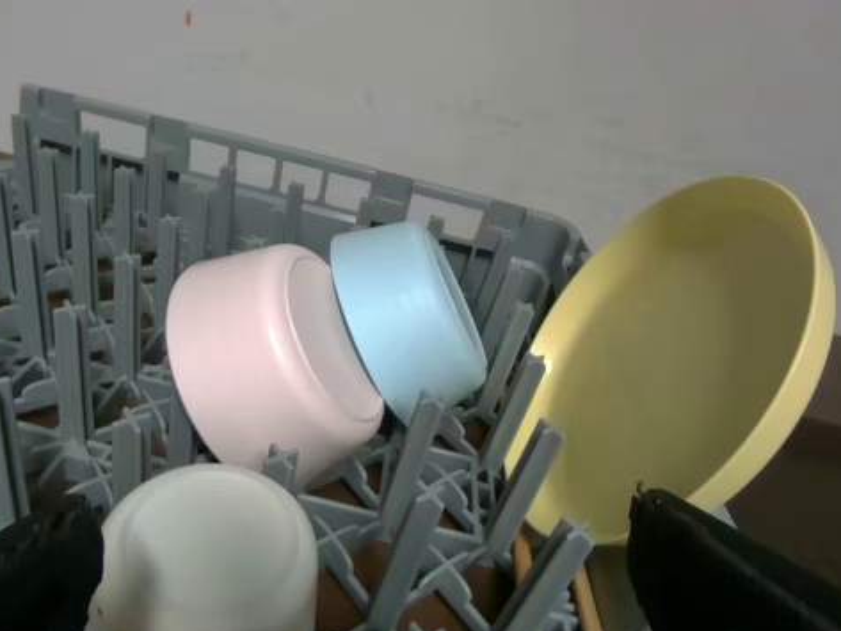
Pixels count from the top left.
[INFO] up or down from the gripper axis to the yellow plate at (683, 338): Down
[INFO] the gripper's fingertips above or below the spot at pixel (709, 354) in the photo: Below
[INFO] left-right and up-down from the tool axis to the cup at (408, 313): Right: 2.4 cm, then down: 4.6 cm
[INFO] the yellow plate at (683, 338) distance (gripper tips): 23.6 cm
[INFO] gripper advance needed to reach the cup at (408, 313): 17.8 cm
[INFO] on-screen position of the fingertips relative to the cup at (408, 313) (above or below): Below
